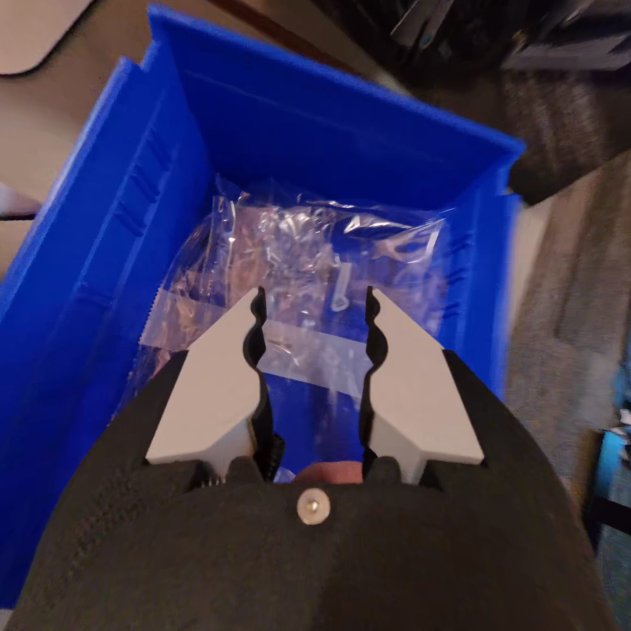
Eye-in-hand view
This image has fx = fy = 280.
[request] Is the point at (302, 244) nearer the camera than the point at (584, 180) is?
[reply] Yes.
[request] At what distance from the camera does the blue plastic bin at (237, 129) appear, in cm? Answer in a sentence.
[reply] I'd estimate 18.9 centimeters.
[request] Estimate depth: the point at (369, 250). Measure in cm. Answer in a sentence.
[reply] The point at (369, 250) sits about 21.4 centimeters away.
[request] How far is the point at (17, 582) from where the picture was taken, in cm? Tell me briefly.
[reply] 13.3 centimeters from the camera.
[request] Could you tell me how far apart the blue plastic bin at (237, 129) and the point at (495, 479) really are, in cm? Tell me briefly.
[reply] Looks like 22.7 centimeters.
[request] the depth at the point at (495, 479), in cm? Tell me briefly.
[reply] 5.7 centimeters or so.
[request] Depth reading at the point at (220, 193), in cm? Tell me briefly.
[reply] 20.7 centimeters or so.
